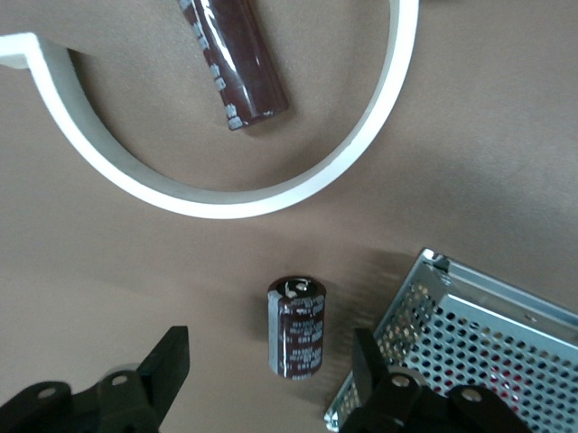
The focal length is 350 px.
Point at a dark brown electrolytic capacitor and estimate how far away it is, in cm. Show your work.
Position in the image: (223, 24)
Opposite edges: (208, 65), (263, 43)
Size in the image = √((263 - 208)² + (65 - 43)²) = 59 px
Physical size ≈ 2.4 cm
Depth = focal length · physical size / size in the image = 350 · 2.4 / 59 = 14.2 cm
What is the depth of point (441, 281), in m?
0.163
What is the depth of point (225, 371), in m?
0.216
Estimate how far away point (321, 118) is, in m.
0.169
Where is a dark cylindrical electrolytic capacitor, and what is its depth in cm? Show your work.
Position in the image: (295, 297)
Opposite edges: (297, 277), (297, 379)
Size in the image = 379 - 277 = 102 px
Physical size ≈ 5.3 cm
Depth = focal length · physical size / size in the image = 350 · 5.3 / 102 = 18.2 cm
